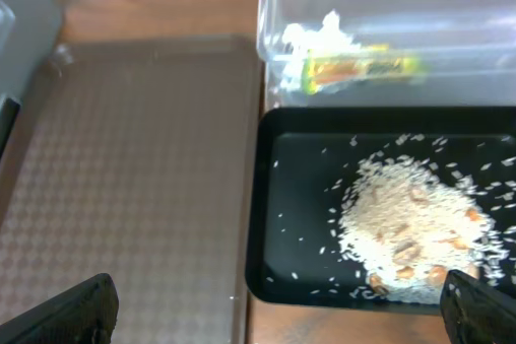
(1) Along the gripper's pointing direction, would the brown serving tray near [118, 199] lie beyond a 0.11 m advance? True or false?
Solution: True
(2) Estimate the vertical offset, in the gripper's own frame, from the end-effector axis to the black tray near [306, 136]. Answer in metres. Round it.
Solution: 0.03 m down
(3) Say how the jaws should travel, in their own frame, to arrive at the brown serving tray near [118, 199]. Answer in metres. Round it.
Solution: 0.17 m left, then 0.10 m down, then 0.25 m forward
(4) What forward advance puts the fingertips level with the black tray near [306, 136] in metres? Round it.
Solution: 0.27 m
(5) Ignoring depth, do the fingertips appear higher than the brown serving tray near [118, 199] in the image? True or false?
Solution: False
